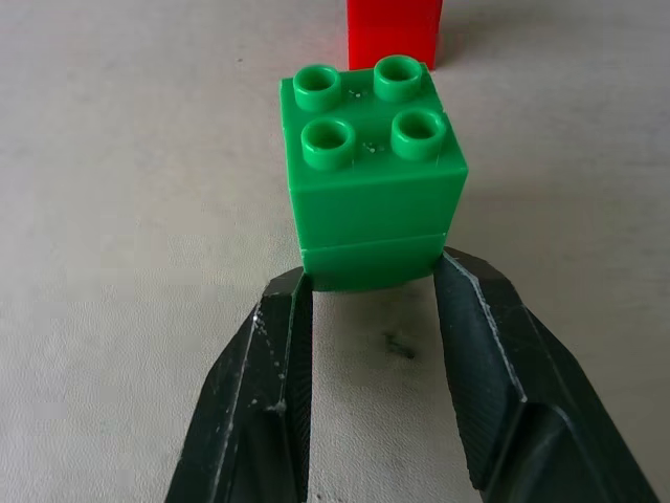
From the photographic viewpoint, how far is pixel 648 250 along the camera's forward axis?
4.14 inches

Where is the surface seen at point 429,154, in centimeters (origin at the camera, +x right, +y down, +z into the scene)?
(1.7, -1.8, 7.5)

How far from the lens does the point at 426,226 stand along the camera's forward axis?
3.31 inches

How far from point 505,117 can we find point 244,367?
0.121 m

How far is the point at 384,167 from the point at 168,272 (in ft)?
0.235

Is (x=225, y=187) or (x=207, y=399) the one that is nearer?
(x=207, y=399)

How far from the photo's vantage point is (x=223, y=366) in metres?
0.066

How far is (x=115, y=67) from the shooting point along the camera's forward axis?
0.168 meters

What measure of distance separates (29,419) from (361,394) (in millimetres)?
80

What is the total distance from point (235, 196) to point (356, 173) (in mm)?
63

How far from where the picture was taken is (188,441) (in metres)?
0.059

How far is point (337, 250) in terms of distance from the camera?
88mm

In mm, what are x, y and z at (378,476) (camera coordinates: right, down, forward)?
(9, 46, 85)

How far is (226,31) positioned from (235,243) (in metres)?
0.111

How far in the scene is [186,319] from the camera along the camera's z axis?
4.24 inches

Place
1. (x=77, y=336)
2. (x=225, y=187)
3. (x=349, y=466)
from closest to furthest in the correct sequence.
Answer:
1. (x=349, y=466)
2. (x=77, y=336)
3. (x=225, y=187)

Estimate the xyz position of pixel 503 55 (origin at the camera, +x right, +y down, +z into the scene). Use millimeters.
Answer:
(64, -76, 156)

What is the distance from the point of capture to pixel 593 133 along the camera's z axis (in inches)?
5.24

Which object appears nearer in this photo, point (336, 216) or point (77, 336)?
point (336, 216)

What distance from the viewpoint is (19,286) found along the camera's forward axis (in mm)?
116

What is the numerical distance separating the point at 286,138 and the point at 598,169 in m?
0.099

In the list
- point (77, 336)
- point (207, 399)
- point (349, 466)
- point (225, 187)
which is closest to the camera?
point (207, 399)

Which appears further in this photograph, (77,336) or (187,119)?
(187,119)
